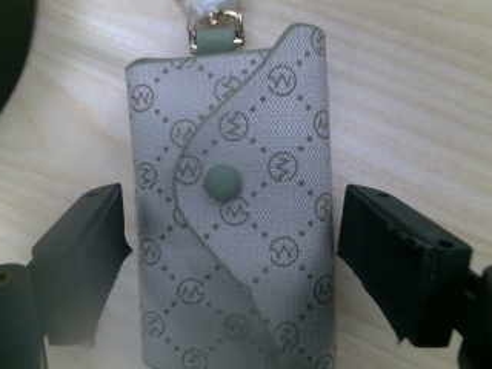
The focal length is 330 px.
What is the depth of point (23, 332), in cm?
5.1
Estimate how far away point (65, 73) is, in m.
0.12
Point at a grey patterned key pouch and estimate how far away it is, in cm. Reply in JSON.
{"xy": [228, 108], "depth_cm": 9.2}
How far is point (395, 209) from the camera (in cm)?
7.7
